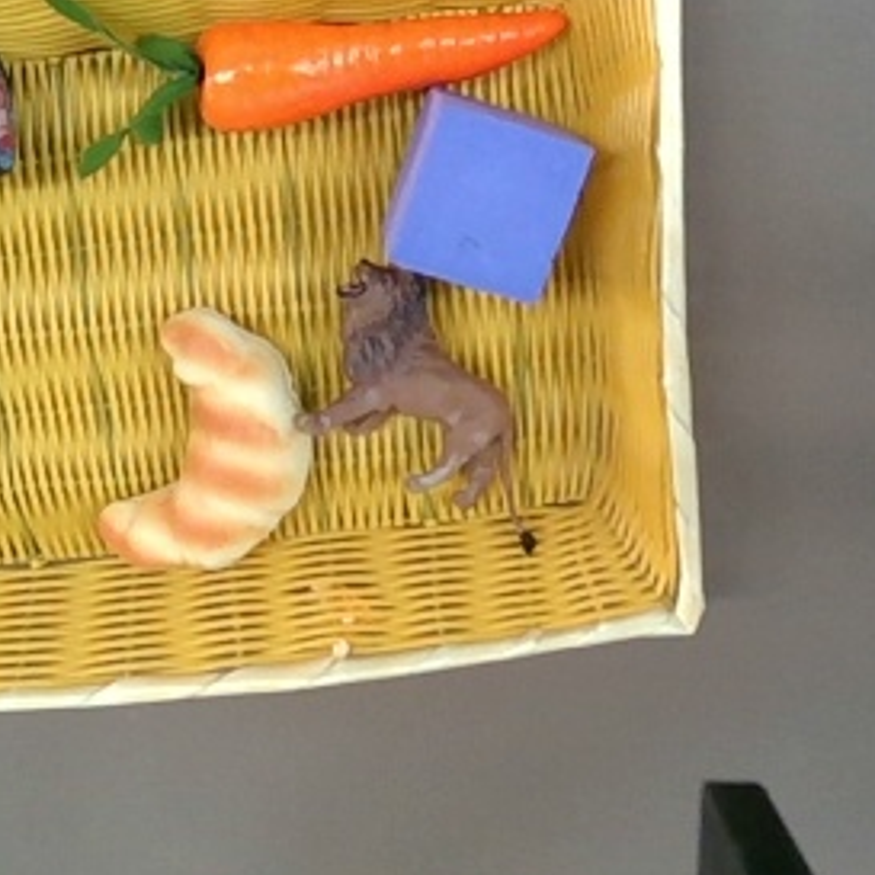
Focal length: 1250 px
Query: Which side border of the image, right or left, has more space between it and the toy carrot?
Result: right
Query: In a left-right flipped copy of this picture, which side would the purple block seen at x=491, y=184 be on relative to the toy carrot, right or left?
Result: left
